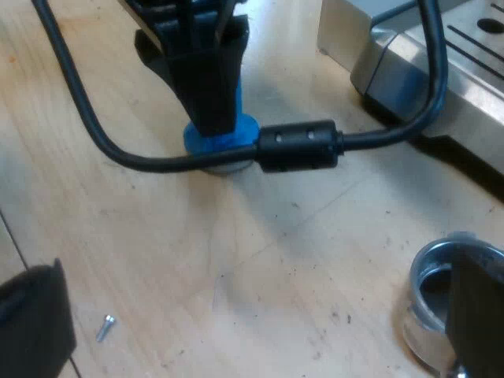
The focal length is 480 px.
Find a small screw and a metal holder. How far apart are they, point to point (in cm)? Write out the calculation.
Small screw: pixel (105, 327), depth ~ 24.6 cm
Metal holder: pixel (429, 292), depth ~ 24.6 cm
Gap in the image plane ~ 16.5 cm
Depth gap = 24.6 - 24.6 = 0.0 cm
Straight-line distance = sqrt(gap in the image plane**2 + depth gap**2) = sqrt(16.5**2 + 0.0**2) = 16.5 cm
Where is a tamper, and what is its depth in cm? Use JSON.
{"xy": [240, 131], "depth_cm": 30.4}
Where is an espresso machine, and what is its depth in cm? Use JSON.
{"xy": [468, 88], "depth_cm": 28.3}
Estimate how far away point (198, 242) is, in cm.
27.8
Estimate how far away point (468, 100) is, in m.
0.281
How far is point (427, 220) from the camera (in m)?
0.289
